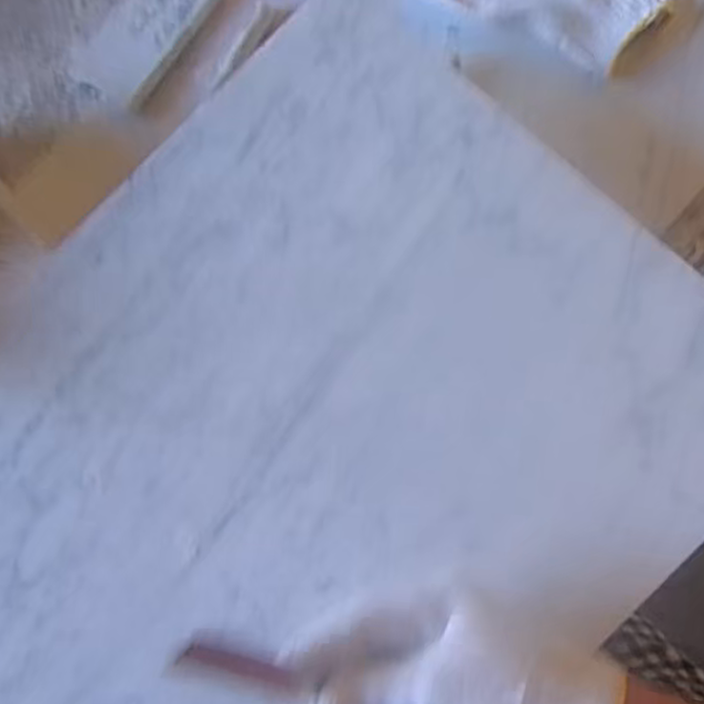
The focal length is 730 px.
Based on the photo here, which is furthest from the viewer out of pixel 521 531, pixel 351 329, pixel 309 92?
pixel 309 92

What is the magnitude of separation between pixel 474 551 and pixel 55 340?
28.7cm

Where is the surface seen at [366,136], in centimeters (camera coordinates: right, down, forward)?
(1.2, -12.2, 47.8)

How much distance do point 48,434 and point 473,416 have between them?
25.8 cm

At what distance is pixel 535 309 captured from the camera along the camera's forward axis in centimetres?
42.2

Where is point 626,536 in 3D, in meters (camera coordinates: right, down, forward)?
(0.150, 0.102, 0.370)

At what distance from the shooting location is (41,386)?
469 millimetres

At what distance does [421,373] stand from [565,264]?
104 mm

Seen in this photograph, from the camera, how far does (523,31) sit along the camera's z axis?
571 mm

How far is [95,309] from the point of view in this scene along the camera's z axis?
1.561 feet

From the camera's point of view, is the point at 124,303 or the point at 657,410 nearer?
the point at 657,410

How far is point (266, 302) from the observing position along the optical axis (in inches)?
18.01

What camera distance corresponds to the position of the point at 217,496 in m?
0.423

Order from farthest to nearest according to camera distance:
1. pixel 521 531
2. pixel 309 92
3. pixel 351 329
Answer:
pixel 309 92, pixel 351 329, pixel 521 531

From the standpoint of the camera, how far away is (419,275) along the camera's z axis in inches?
17.37

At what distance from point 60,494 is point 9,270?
0.151m

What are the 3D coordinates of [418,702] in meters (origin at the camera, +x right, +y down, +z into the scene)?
(0.030, 0.155, 0.293)

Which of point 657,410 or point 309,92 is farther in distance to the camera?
point 309,92

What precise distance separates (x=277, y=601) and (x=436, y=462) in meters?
0.119

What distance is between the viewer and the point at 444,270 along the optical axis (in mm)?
440

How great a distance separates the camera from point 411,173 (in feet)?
1.522

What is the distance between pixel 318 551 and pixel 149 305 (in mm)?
186
